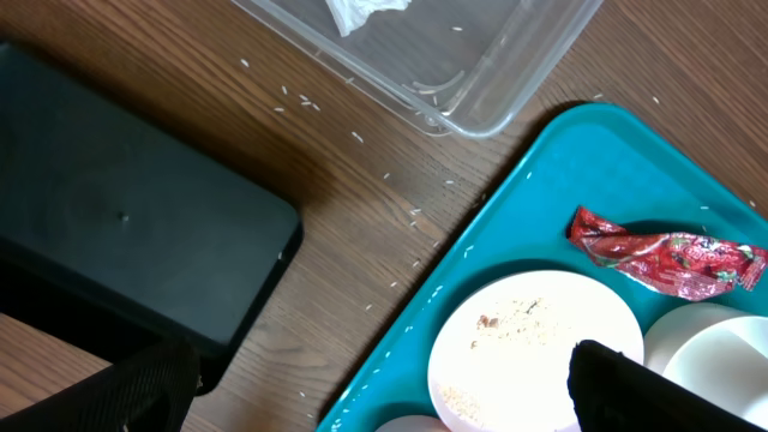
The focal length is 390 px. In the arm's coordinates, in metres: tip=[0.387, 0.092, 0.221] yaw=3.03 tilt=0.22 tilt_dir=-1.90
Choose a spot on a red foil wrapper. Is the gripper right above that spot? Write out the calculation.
Red foil wrapper: pixel (691, 265)
Where the gripper would land: (371, 192)
Offset right in the picture ≈ 0.248 m
Offset up in the picture ≈ -0.051 m
Picture right, in the arm's axes = (cos(yaw), sin(yaw)) = (cos(3.03), sin(3.03)) = (-0.994, 0.111)
Picture up, in the arm's axes = (-sin(yaw), cos(yaw)) = (-0.111, -0.994)
Move = offset right × picture right + offset up × picture up = 0.248 × (-0.994, 0.111) + (-0.051) × (-0.111, -0.994) = (-0.241, 0.078) m
Target = tip + move = (0.387, 0.092) + (-0.241, 0.078) = (0.146, 0.170) m
Length of the move = √((-0.241)² + 0.078²) = 0.253 m
Lined up (within 0.02 m)? 0.253 ≥ 0.02, so no
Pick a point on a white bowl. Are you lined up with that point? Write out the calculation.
White bowl: pixel (537, 403)
Where the gripper would land: (371, 192)
Offset right in the picture ≈ 0.154 m
Offset up in the picture ≈ -0.198 m
Picture right, in the arm's axes = (cos(yaw), sin(yaw)) = (cos(3.03), sin(3.03)) = (-0.994, 0.111)
Picture up, in the arm's axes = (-sin(yaw), cos(yaw)) = (-0.111, -0.994)
Move = offset right × picture right + offset up × picture up = 0.154 × (-0.994, 0.111) + (-0.198) × (-0.111, -0.994) = (-0.131, 0.214) m
Target = tip + move = (0.387, 0.092) + (-0.131, 0.214) = (0.256, 0.306) m
Length of the move = √((-0.131)² + 0.214²) = 0.251 m
Lined up (within 0.02 m)? 0.251 ≥ 0.02, so no
